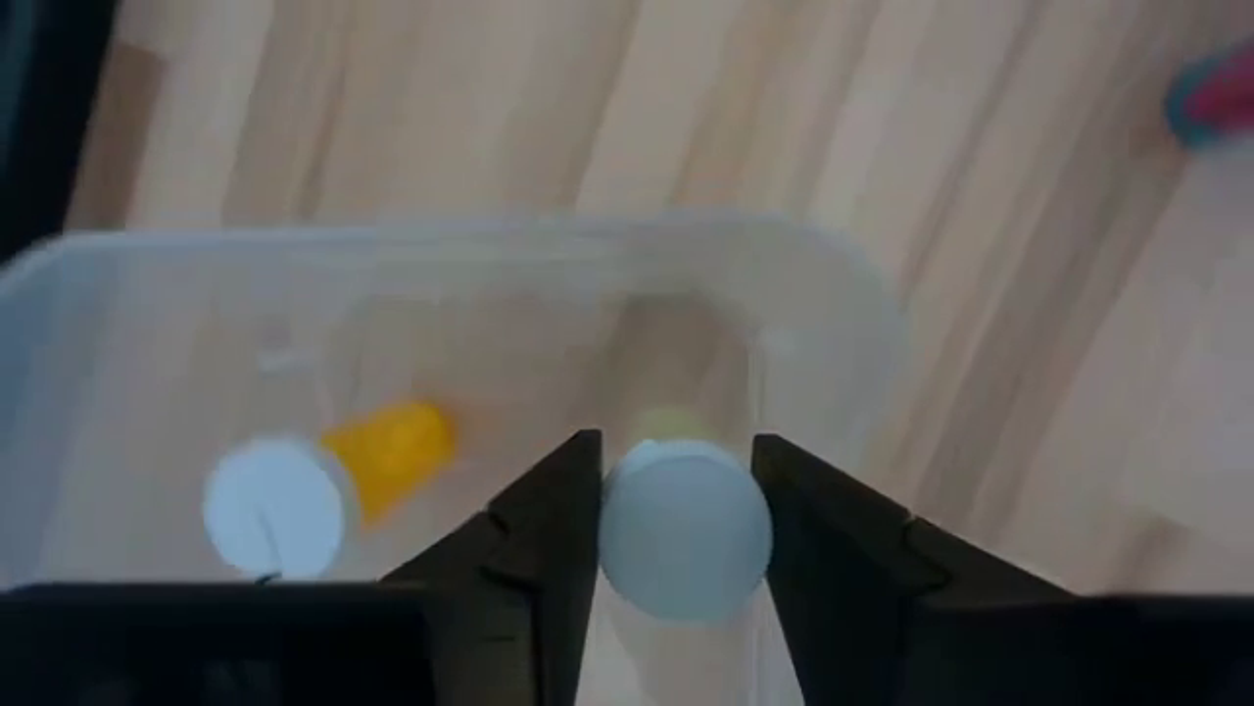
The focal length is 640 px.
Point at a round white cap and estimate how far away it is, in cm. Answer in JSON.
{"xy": [271, 493], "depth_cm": 11.0}
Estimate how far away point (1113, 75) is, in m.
0.159
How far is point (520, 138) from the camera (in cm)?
16.6
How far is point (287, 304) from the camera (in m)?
0.173
